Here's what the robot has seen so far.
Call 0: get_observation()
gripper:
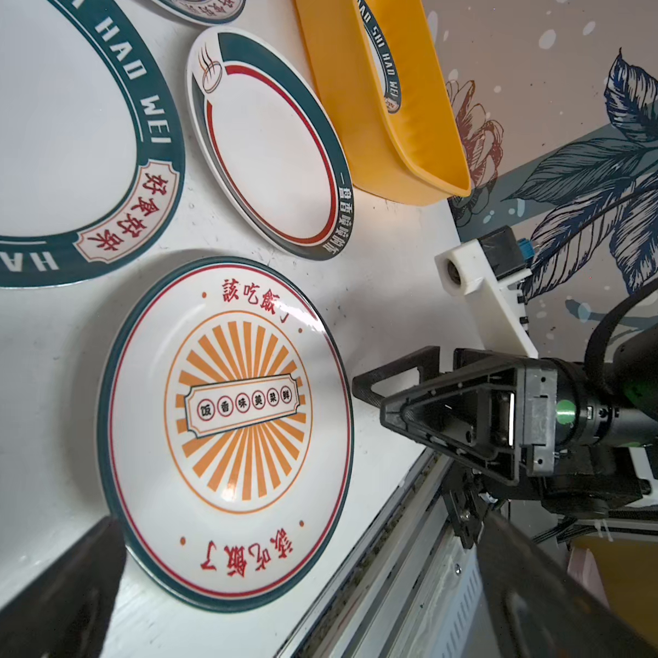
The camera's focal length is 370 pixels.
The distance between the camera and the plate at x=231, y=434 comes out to 0.214 m.
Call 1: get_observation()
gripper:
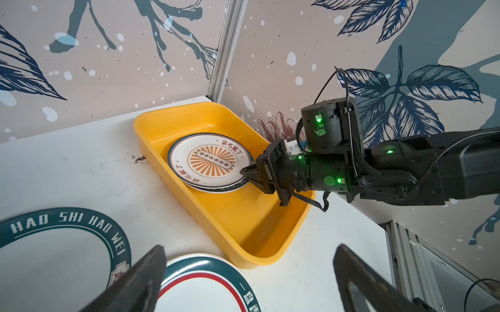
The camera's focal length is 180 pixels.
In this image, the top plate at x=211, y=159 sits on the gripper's left.
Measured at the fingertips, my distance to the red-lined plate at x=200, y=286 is 0.208 m.
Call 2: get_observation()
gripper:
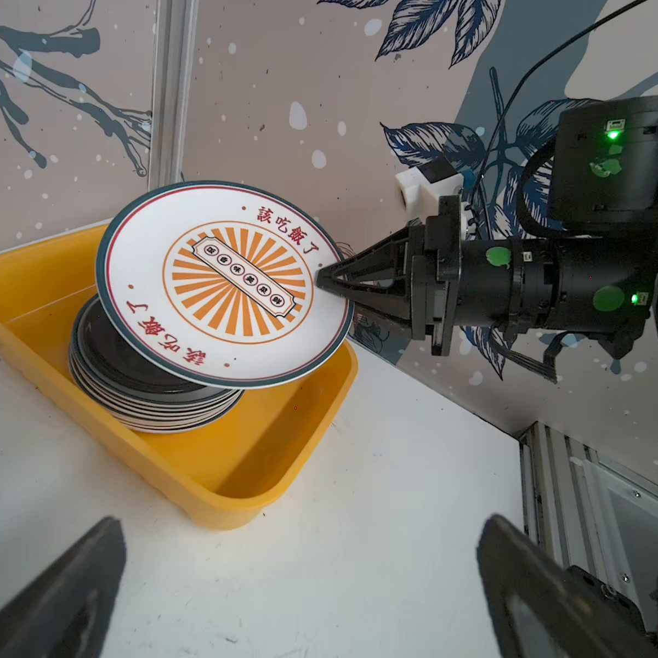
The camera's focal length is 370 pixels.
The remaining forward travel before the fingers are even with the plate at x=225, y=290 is 0.190 m.
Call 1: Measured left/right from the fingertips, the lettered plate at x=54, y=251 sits 0.238 m to the left.
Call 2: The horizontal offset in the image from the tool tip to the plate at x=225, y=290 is 0.051 m to the left.
